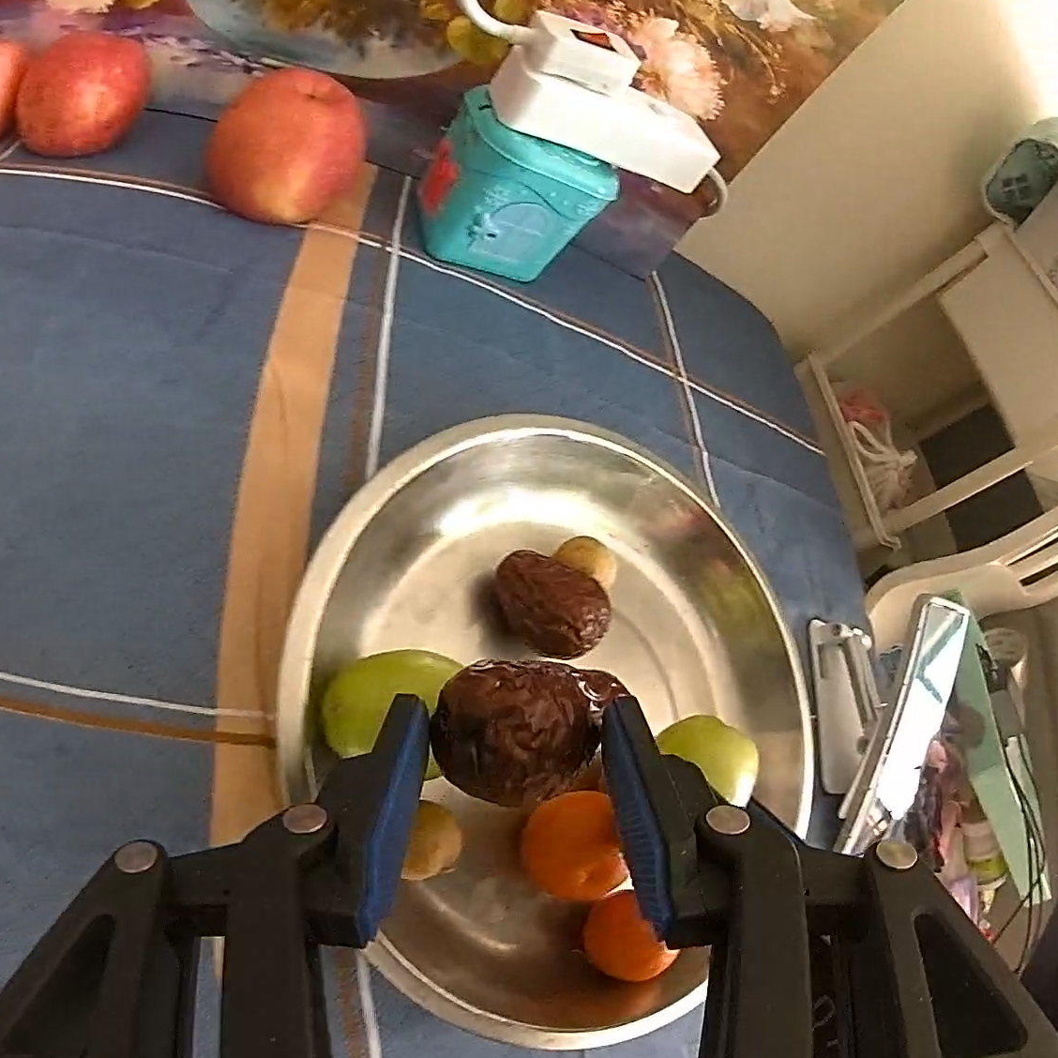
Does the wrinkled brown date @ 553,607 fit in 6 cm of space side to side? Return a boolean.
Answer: true
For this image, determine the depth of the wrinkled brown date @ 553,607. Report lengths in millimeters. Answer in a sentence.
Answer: From where the picture was taken, the wrinkled brown date @ 553,607 is about 193 mm away.
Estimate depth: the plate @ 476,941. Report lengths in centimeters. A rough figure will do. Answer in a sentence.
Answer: From where the picture was taken, the plate @ 476,941 is about 15 cm away.
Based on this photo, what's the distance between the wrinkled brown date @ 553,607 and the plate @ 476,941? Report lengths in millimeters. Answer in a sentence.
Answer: Between the wrinkled brown date @ 553,607 and the plate @ 476,941, the distance is 115 mm.
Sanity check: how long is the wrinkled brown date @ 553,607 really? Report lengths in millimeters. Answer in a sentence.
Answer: The span of the wrinkled brown date @ 553,607 along its longest direction is 42 mm.
